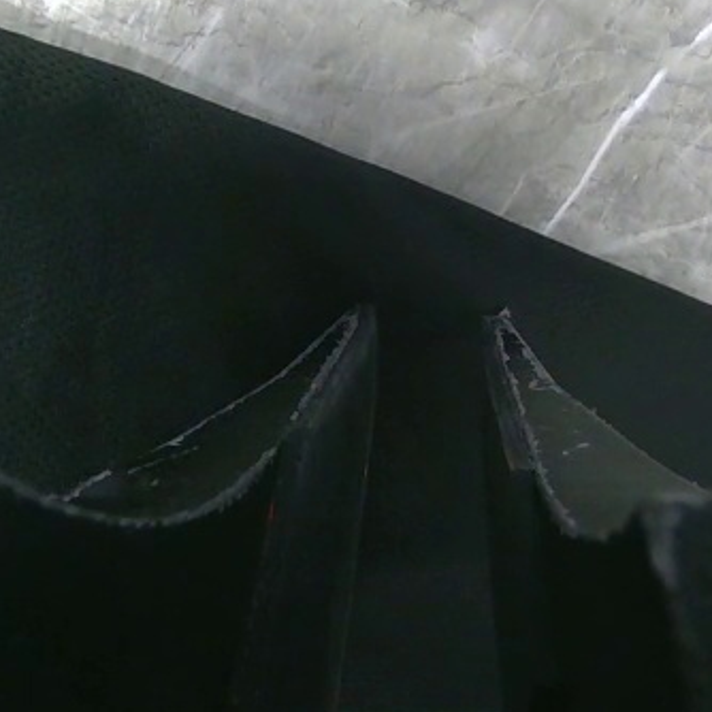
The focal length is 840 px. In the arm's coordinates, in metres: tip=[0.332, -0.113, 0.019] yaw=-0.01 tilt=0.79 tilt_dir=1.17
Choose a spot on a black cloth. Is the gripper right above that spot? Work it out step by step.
Black cloth: pixel (45, 254)
Spot straight below the gripper: (410, 321)
Offset right in the image ≈ -0.061 m
Offset up in the image ≈ 0.016 m
Image right, in the arm's axes = (cos(yaw), sin(yaw)) = (cos(-0.01), sin(-0.01)) = (1.000, -0.010)
Image up, in the arm's axes = (-sin(yaw), cos(yaw)) = (0.010, 1.000)
Move = offset right × image right + offset up × image up = -0.061 × (1.000, -0.010) + 0.016 × (0.010, 1.000) = (-0.061, 0.017) m
Target = tip + move = (0.332, -0.113) + (-0.061, 0.017) = (0.271, -0.096) m
Distance to move = √((-0.061)² + 0.017²) = 0.063 m
Lined up (within 0.02 m)? 0.063 ≥ 0.02, so no
